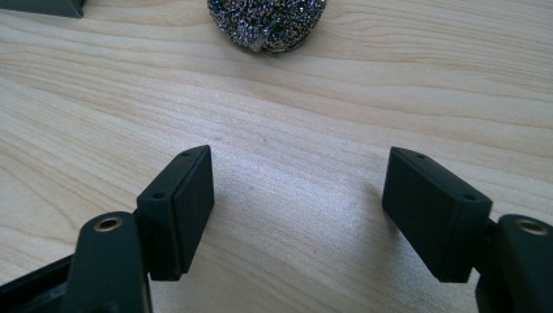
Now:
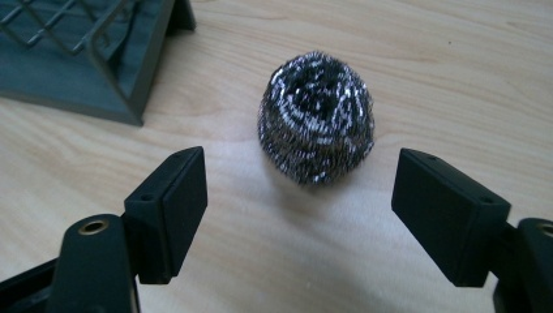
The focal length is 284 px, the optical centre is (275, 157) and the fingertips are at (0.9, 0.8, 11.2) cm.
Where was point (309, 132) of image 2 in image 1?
out of view
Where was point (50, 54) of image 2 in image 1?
out of view
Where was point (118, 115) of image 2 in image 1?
[53, 9]
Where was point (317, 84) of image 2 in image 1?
out of view
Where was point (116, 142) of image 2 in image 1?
[51, 32]
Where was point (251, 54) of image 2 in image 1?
out of view
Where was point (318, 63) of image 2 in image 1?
out of view
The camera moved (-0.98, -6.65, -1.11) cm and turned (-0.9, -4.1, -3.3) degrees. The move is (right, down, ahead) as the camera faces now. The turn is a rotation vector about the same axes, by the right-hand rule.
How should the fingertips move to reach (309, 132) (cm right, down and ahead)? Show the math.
In image 1: out of view, so can't triangulate
Depth by eye ~ 11.5 cm
Right of the camera = (x - centre x) * depth / focal length = (309 - 275) * 11.5 / 284 = 1.4 cm
Down from the camera = (y - centre y) * depth / focal length = (132 - 157) * 11.5 / 284 = -1.0 cm
Offset = (right, down, depth) - fingertips = (1.4, -1.0, 11.5) - (0.9, 0.8, 11.2) = (0.5, -1.8, 0.3) cm
Is that point where the fingertips would close? maybe
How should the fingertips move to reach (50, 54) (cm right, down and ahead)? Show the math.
In image 1: out of view, so can't triangulate
Depth by eye ~ 17.2 cm
Right of the camera ~ -13.8 cm
Down from the camera ~ -6.3 cm
Offset = (right, down, depth) - fingertips = (-13.8, -6.3, 17.2) - (0.9, 0.8, 11.2) = (-14.7, -7.1, 6.0) cm
Is that point where the fingertips would close? no
